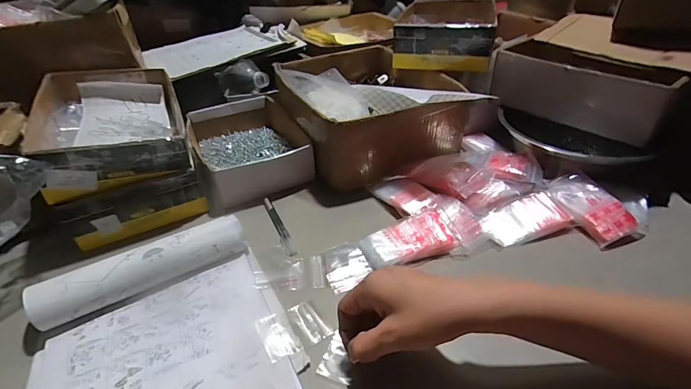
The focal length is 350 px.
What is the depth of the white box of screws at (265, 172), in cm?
63.7
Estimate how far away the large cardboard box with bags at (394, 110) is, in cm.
66.0
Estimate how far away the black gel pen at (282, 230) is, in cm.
49.8
